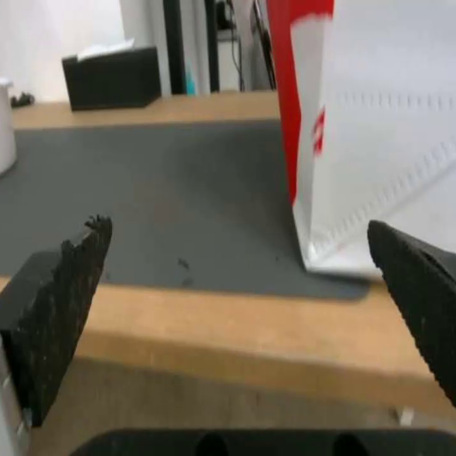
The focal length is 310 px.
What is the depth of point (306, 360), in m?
0.21
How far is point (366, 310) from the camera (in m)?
0.22
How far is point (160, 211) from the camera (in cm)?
35.0
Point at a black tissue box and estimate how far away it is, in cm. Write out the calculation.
Pixel: (120, 80)
Endpoints: (67, 86), (159, 75)
Apparent span = √((159 − 67)² + (86 − 75)²) = 93 px
True span ≈ 22.8 cm
Distance from the camera = focal length × true span ÷ apparent span = 310 × 22.8 ÷ 93 = 76.0 cm
